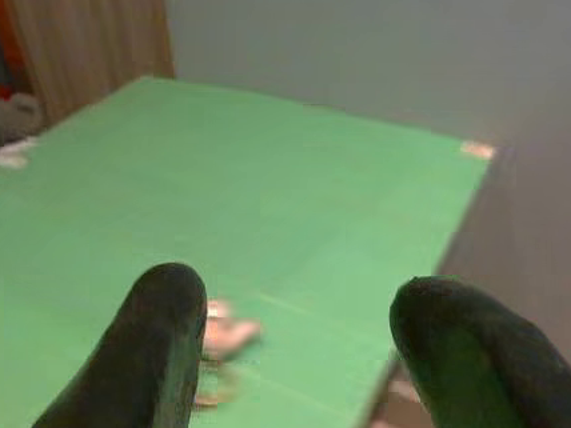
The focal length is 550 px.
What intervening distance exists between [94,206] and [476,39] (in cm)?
37.0

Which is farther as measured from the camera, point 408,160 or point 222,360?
point 408,160

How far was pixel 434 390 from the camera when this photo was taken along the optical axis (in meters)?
0.088

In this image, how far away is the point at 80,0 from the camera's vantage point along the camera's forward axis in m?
0.876

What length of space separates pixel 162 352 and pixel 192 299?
0.070 ft

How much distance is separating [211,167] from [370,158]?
14.9cm

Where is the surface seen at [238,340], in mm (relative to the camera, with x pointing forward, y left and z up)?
(311, 28, -74)

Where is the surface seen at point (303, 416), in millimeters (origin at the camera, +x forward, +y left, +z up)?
(294, -10, -113)

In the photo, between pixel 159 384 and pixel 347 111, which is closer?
pixel 159 384

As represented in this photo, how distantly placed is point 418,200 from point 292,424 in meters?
0.237

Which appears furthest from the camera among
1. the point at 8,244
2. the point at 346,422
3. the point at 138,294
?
the point at 8,244

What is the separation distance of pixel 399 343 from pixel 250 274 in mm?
291

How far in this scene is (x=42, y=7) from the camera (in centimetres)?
92.2

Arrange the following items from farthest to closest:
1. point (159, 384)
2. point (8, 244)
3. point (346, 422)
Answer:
1. point (8, 244)
2. point (346, 422)
3. point (159, 384)

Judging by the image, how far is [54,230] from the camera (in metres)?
0.441

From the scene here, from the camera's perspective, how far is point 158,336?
71mm

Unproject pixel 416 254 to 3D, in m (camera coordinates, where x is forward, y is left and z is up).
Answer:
(0.403, -0.097, -0.030)

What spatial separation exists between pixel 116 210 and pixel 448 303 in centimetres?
41.1

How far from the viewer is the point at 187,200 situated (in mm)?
466

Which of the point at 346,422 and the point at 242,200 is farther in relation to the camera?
the point at 242,200

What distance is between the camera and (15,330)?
35.2 centimetres

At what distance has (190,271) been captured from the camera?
9.7 cm

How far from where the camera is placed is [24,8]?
3.095 ft
